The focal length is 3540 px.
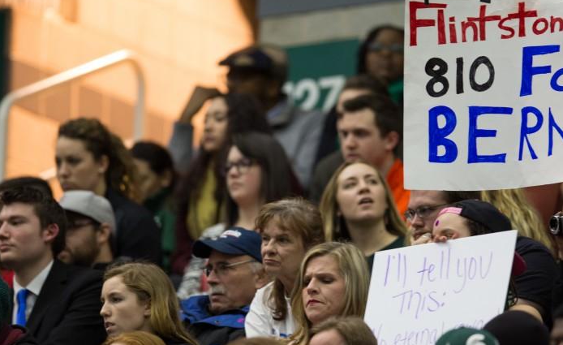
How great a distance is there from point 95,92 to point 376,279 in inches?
673

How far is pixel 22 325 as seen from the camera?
1821cm

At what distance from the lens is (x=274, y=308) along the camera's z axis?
17203 millimetres

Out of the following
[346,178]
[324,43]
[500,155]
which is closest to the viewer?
[500,155]

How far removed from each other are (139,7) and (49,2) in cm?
255

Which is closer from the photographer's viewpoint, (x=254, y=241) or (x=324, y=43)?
(x=254, y=241)

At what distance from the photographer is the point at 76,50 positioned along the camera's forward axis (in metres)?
33.6

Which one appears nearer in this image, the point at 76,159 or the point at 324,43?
the point at 76,159

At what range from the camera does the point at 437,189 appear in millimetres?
16434

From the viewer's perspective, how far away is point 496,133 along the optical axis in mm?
16324

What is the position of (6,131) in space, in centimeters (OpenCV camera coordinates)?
(-208, -31, 2677)

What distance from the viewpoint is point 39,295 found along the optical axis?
738 inches

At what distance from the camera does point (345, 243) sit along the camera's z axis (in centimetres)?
1645

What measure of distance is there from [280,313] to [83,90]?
15.6 m

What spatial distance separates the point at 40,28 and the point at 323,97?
214 inches

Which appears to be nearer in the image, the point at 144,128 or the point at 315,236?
the point at 315,236

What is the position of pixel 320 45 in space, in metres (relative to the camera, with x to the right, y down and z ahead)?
(0.31, -1.03, 28.78)

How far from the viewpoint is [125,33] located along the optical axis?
35038 millimetres

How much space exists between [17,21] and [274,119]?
8.29 metres

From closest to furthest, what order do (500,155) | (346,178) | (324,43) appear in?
(500,155), (346,178), (324,43)

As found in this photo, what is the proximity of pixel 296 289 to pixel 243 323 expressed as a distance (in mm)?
1159

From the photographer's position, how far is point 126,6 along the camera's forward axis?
35132mm

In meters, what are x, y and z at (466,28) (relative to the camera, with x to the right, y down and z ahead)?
(0.87, -0.67, 16.64)
